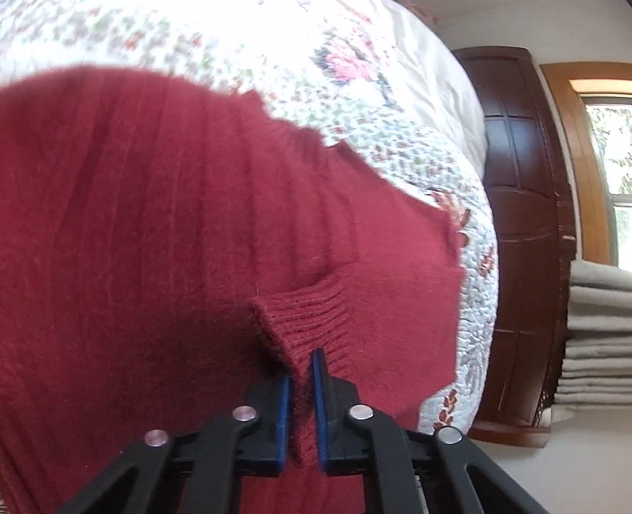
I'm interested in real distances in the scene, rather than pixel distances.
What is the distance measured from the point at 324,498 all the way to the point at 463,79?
1.184m

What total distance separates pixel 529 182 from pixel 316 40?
0.928 metres

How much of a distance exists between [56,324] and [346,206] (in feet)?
0.601

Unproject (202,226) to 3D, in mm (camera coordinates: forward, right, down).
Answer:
(121, -50, -14)

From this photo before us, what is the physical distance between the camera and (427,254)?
261 millimetres

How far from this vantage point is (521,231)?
34.55 inches

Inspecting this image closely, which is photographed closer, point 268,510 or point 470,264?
point 268,510

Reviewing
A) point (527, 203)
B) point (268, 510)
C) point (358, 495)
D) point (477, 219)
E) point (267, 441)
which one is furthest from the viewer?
point (527, 203)

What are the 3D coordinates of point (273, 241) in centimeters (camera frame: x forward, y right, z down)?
(14.5, -2.1, -0.8)

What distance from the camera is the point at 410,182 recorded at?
0.362 m

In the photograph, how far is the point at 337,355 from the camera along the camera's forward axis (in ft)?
0.490

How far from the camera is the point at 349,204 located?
20.2cm

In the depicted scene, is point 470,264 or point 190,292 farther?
point 470,264

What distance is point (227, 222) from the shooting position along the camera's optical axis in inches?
5.09

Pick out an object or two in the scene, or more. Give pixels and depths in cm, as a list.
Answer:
- dark wooden headboard (521, 227): 88.0 cm

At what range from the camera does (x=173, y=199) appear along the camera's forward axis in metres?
0.113

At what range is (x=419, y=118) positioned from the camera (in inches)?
26.35

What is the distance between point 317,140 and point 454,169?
303 millimetres
